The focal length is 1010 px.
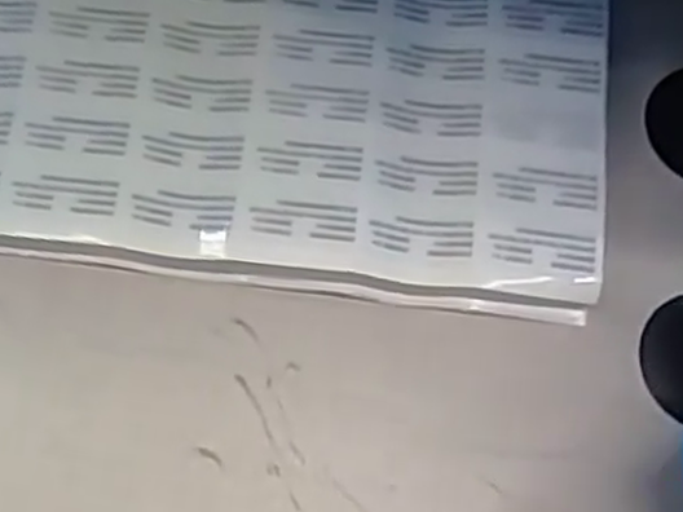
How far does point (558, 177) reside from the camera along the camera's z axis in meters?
0.283

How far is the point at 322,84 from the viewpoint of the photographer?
0.943ft

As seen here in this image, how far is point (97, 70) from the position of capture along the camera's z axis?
0.284m

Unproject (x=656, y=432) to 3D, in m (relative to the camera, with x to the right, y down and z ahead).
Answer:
(0.082, 0.046, 0.267)

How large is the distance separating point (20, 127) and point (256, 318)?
85 mm

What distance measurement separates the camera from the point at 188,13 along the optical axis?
0.962 feet

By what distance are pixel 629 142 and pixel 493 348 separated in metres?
0.075

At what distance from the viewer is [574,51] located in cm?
29.8

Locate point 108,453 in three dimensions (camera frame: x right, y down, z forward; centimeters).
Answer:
(-6.1, 5.1, 25.7)

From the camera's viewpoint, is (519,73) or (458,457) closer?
(458,457)

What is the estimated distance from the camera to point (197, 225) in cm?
27.1

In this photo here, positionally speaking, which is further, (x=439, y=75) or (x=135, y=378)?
(x=439, y=75)

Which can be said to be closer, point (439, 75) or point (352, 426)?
point (352, 426)

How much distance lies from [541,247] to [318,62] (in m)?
0.081

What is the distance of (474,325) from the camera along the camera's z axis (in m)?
0.275

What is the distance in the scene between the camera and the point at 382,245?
0.271 meters

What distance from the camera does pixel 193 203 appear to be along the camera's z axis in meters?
0.273

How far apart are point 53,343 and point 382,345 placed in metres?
0.088

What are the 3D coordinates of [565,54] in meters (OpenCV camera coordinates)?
(0.064, -0.057, 0.297)

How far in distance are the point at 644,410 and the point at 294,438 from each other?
0.302 feet

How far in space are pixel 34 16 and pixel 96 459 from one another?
129mm
